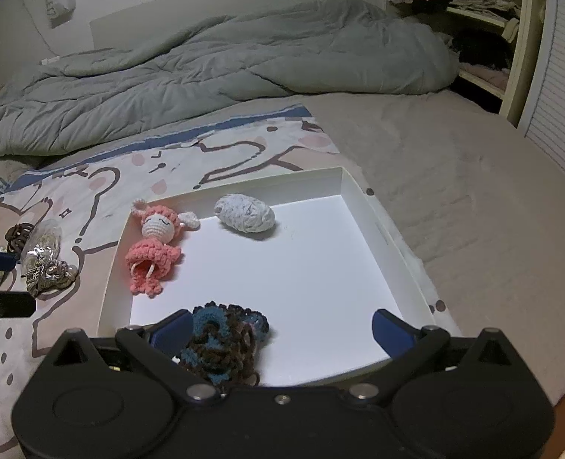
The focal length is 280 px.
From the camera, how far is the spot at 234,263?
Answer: About 337 mm
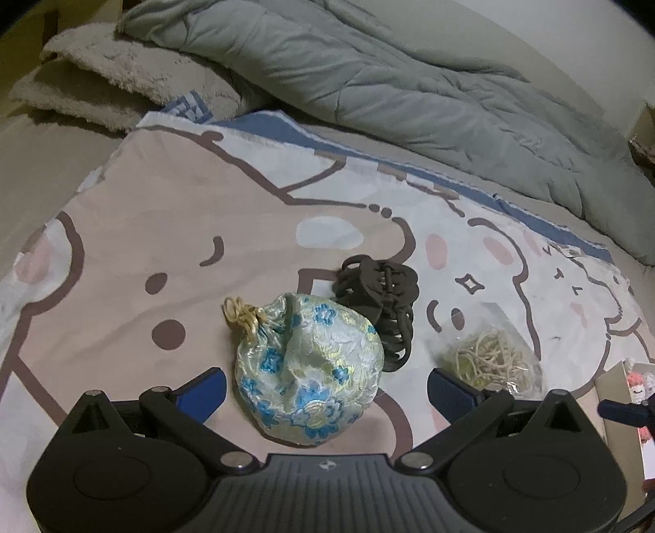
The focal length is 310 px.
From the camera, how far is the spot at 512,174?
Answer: About 528 mm
